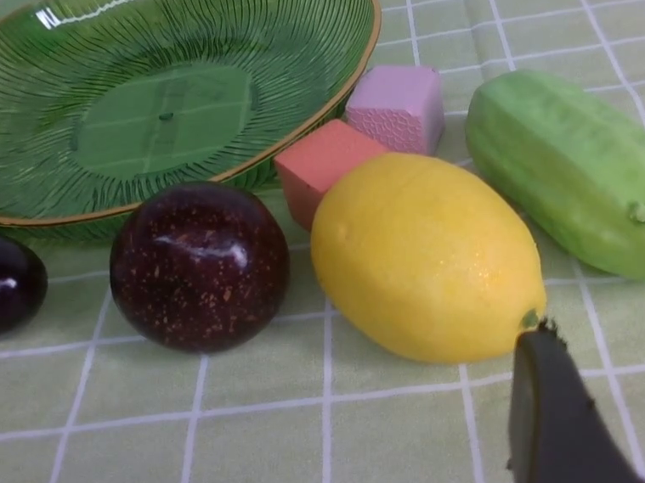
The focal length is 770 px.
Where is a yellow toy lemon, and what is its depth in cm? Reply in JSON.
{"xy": [425, 257], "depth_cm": 25.3}
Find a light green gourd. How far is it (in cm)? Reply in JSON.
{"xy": [591, 175], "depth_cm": 28.2}
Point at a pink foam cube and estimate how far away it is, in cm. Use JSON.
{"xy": [395, 103], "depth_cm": 35.0}
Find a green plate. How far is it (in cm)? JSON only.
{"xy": [142, 86], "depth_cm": 47.2}
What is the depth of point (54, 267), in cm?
36.2
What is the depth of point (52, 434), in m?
0.290
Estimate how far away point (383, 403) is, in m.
0.274
